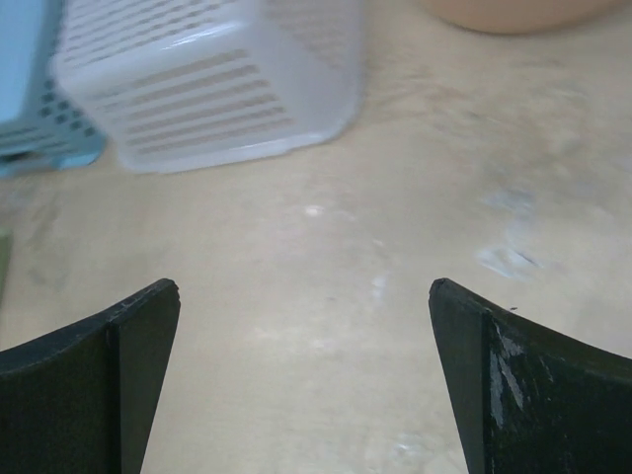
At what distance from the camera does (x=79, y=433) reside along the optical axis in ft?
0.275

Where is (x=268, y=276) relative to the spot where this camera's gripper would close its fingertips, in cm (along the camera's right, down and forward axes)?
(-3.3, 1.4, 18.6)

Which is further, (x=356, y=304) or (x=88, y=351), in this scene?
(x=356, y=304)

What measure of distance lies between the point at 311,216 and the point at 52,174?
1.114 feet

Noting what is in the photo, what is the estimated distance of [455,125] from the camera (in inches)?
11.79

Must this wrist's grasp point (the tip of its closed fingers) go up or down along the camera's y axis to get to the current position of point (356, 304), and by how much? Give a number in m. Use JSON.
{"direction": "down", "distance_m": 0.030}

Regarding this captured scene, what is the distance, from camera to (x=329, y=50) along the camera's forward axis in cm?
32.3

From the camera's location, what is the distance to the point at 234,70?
0.295m

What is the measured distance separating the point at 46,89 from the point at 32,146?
0.233 feet

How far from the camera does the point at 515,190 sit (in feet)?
0.898

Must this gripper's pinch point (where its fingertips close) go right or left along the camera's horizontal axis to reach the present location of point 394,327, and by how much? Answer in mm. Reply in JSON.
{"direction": "right", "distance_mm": 57}

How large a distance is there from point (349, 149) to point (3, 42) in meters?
0.376

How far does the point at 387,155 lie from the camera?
12.44 inches

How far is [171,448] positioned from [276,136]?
26.7 centimetres

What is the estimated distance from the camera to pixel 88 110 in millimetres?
356

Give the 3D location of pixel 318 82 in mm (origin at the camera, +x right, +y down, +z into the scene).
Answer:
(2, -112, 314)

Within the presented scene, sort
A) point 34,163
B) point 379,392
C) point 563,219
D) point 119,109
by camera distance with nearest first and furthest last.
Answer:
point 563,219 → point 379,392 → point 119,109 → point 34,163

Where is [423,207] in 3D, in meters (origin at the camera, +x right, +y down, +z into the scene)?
(0.073, -0.020, 0.296)

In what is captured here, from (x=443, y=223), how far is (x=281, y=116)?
146 mm

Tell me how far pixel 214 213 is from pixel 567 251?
265 millimetres

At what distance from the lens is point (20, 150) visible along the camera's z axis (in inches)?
17.88

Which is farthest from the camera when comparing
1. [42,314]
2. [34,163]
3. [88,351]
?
[34,163]

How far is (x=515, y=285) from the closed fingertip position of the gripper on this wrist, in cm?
16.9

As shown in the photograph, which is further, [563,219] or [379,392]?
[379,392]

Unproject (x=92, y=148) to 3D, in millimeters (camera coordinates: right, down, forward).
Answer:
(-236, -93, 447)

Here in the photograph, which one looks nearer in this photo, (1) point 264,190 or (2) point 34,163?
(1) point 264,190

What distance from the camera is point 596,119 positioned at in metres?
0.263
